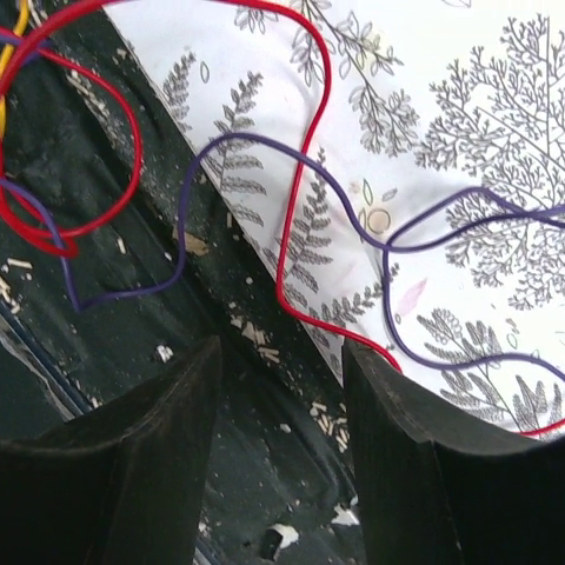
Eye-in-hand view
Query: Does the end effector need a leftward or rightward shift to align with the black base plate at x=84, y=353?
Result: Left
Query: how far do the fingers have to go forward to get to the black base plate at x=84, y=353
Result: Approx. 0.7cm
